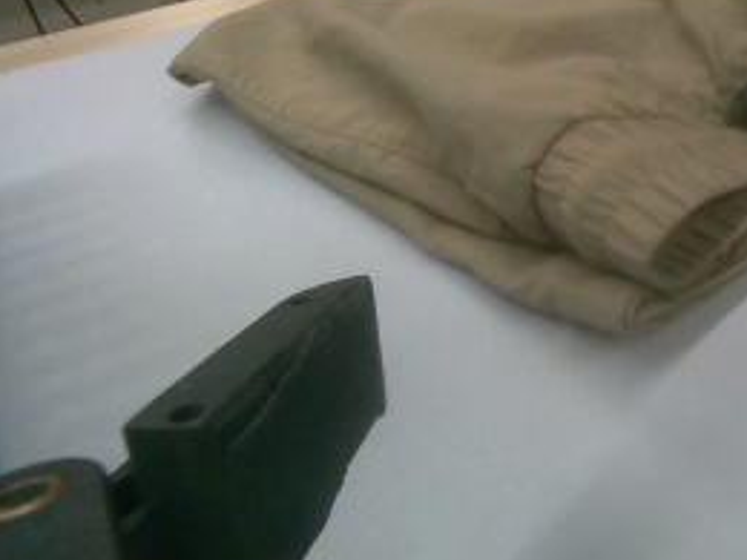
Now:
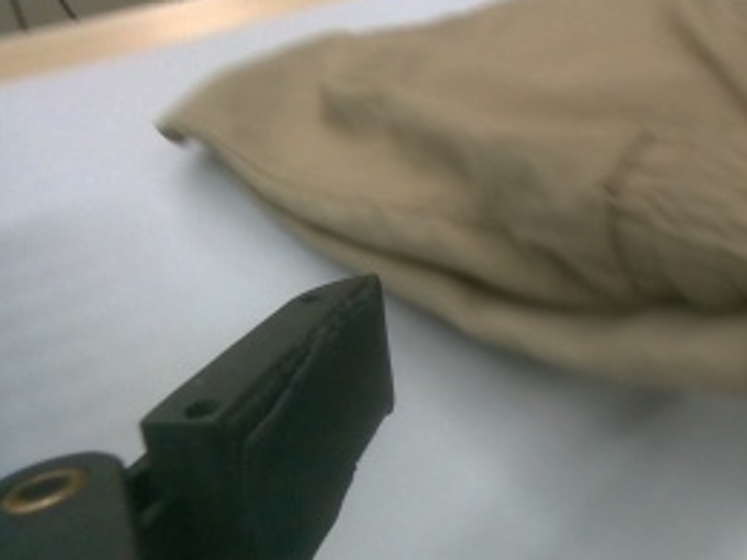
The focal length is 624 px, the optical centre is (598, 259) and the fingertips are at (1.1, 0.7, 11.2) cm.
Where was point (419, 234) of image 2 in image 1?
[388, 169]
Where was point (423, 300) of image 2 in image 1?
[391, 217]
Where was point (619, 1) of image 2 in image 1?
out of view
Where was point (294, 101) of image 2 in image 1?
[286, 42]
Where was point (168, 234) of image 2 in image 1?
[178, 161]
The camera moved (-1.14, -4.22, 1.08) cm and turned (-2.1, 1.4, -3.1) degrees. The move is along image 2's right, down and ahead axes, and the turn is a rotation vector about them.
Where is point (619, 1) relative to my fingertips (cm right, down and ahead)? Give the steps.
In image 1: out of view, so can't triangulate
Depth ≈ 30.7 cm
Right of the camera = (x - centre x) * depth / focal length = (619 - 598) * 30.7 / 624 = 1.0 cm
Down from the camera = (y - centre y) * depth / focal length = (1 - 259) * 30.7 / 624 = -12.7 cm
From the fingertips = (right, down, depth) - fingertips = (1.0, -12.7, 30.7) - (1.1, 0.7, 11.2) = (-0.1, -13.4, 19.5) cm
Would closing now pinch that exact spot? no
